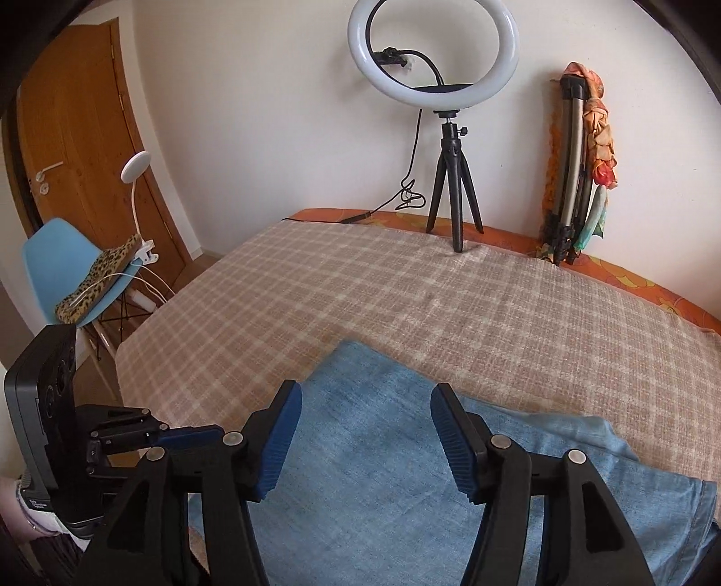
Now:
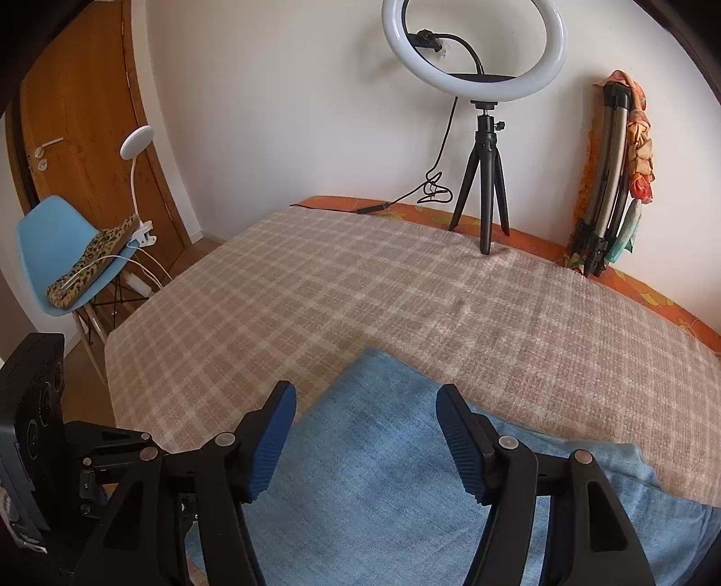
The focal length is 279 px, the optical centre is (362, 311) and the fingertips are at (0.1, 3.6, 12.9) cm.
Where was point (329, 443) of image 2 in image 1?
[309, 417]
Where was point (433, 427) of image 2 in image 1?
[398, 402]
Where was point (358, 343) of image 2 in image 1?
[339, 336]
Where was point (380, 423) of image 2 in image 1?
[351, 399]
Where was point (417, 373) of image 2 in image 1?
[387, 358]
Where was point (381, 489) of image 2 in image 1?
[353, 456]
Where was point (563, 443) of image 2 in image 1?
[527, 416]
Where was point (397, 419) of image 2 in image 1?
[366, 395]
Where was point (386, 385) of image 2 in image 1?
[358, 368]
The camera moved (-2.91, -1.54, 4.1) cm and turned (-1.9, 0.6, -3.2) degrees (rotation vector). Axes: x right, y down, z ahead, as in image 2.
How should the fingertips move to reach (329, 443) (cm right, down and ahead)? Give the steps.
Match in image 1: (309, 417)
Lens distortion: too large to triangulate
Depth by eye ≈ 18.7 cm
Right of the camera ≈ -2.4 cm
Down from the camera ≈ 9.7 cm
From the fingertips = (right, down, depth) − fingertips = (-2.4, 9.7, 18.7) − (0.1, 3.6, 12.9) = (-2.5, 6.1, 5.8) cm
Would the fingertips close on that exact spot? no
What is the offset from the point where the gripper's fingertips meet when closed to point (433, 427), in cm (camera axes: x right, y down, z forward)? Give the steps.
Match in image 1: (398, 402)
Lens distortion: too large to triangulate
Depth by eye ≈ 19.1 cm
Right of the camera ≈ 5.3 cm
Down from the camera ≈ 8.7 cm
From the fingertips = (right, down, depth) − fingertips = (5.3, 8.7, 19.1) − (0.1, 3.6, 12.9) = (5.2, 5.1, 6.2) cm
Would the fingertips close on that exact spot? no
